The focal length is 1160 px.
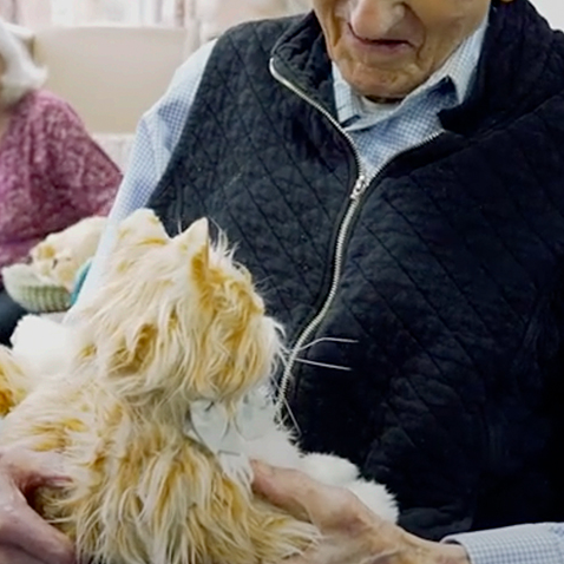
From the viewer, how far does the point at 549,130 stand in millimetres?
1080

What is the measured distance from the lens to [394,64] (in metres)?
1.10

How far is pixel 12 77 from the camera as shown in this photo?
9.59 ft

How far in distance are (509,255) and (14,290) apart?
171 cm

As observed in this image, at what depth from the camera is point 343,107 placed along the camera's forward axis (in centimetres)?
117

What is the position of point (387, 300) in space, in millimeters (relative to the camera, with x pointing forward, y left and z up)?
(1049, -94, -16)

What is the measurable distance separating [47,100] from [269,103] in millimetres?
1857

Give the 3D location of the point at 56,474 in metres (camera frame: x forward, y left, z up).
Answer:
(0.90, 0.17, -0.15)

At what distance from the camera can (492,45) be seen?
113cm

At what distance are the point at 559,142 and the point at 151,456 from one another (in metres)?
0.50

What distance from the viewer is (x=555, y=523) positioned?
3.28 ft

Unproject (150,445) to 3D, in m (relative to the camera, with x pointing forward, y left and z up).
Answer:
(0.80, 0.09, -0.11)

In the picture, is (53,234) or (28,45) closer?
(53,234)

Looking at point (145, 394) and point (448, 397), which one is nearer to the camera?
point (145, 394)

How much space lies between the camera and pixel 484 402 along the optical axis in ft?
3.42

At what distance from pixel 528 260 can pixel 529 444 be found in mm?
170

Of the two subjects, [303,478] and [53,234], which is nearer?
[303,478]

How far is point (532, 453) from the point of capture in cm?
109

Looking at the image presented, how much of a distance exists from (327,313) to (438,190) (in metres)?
0.15

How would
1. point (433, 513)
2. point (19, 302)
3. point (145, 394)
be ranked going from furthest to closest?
point (19, 302) → point (433, 513) → point (145, 394)

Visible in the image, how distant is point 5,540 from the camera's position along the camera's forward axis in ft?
3.03

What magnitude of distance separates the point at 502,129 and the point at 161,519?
506 mm

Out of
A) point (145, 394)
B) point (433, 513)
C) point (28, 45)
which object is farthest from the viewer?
point (28, 45)
